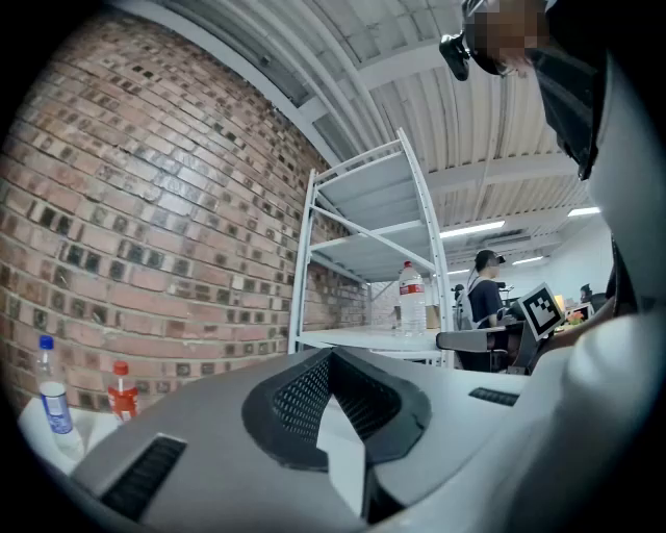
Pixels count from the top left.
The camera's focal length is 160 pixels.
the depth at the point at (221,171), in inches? The picture puts the point at (221,171) at a depth of 19.7 inches.
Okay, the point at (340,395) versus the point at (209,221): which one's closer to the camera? For the point at (340,395) versus the point at (209,221), closer to the camera is the point at (340,395).
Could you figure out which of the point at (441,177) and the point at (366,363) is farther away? Comparing the point at (441,177) with the point at (366,363), the object at greater depth is the point at (441,177).
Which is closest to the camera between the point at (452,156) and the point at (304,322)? Between the point at (304,322) and the point at (452,156), the nearer to the camera turns out to be the point at (304,322).
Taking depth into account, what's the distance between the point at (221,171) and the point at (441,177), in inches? distance from the point at (221,171) to the point at (441,177) is roughly 97.9 inches
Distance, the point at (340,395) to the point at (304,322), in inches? distance from the point at (340,395) to the point at (304,322) is roughly 29.7 inches
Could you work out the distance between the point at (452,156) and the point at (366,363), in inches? The 3D distance between the point at (452,156) and the point at (366,363) comes to 102.1 inches.
